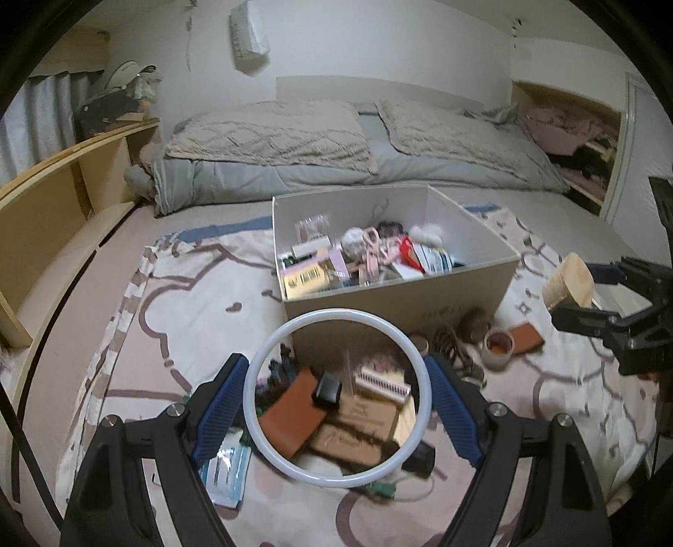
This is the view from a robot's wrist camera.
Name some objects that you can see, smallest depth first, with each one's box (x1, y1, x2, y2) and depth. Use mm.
light blue packet: [199, 430, 252, 509], 176 mm
brown leather wallet: [259, 369, 326, 458], 201 mm
small black box: [312, 373, 342, 411], 219 mm
white storage box: [273, 185, 520, 366], 270 mm
brown leather wallet: [509, 322, 545, 355], 288 mm
roll of tape: [481, 328, 514, 370], 291 mm
pink scissors: [363, 227, 380, 282], 411 mm

